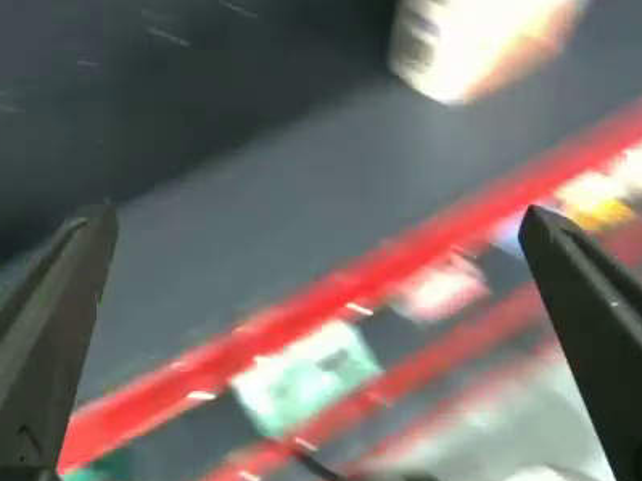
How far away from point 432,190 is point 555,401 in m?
0.98

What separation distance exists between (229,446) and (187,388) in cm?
41.6

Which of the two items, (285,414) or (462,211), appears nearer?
(462,211)

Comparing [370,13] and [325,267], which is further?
[370,13]

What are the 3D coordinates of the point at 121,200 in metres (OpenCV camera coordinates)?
(-0.175, -0.035, 0.452)

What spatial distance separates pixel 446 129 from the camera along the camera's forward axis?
1.509ft

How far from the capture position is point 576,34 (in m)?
0.51

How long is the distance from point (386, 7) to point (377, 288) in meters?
0.30

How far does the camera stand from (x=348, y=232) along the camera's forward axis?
1.378 feet

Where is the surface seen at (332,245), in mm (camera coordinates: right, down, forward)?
(8, 4, 415)

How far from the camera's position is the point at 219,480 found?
743 millimetres

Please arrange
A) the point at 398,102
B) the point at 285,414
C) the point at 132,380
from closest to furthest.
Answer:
the point at 132,380
the point at 398,102
the point at 285,414

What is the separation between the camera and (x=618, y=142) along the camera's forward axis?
0.46m

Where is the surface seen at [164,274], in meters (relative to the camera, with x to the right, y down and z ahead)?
(-0.124, 0.027, 0.409)

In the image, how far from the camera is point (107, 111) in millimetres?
512

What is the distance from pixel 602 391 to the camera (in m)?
0.10

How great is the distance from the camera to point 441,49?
1.415 ft

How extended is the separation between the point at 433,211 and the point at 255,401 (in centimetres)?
41.6

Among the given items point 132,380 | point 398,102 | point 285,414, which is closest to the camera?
point 132,380

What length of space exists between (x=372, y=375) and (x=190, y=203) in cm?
43.0

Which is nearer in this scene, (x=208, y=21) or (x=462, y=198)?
(x=462, y=198)

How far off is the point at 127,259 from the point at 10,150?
0.20 m

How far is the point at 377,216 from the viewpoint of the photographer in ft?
1.40
